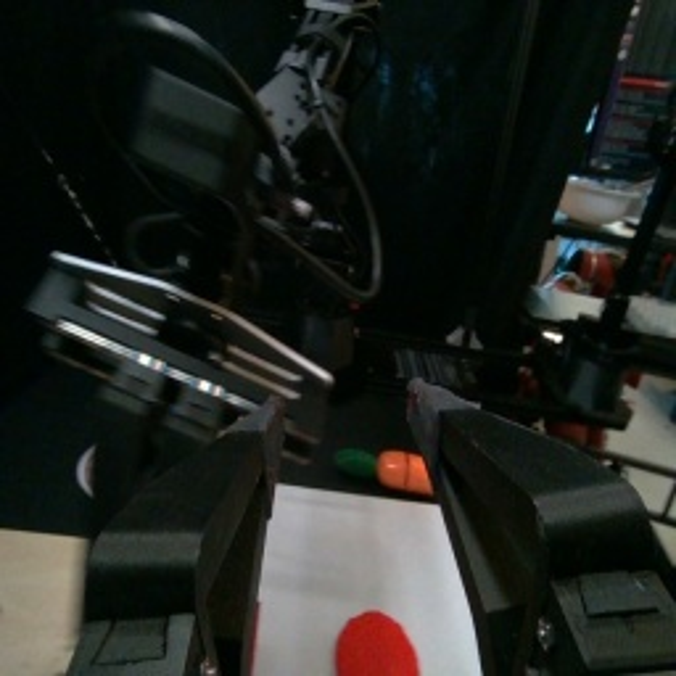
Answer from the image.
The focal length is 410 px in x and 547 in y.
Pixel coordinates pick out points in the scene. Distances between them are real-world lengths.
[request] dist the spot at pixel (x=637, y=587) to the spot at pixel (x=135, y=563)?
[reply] 8.6 centimeters.
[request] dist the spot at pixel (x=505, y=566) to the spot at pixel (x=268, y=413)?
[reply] 7.4 centimeters.
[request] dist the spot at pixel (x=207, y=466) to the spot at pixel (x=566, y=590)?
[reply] 7.6 centimeters.
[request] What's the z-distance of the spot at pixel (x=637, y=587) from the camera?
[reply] 7.0 centimeters.
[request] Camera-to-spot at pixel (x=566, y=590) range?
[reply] 7.0 centimeters.
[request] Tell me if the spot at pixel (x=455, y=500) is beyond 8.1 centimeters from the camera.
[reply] Yes.
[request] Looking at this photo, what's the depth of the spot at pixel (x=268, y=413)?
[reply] 12.7 centimeters.
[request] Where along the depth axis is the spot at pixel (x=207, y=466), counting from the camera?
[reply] 9.6 centimeters.
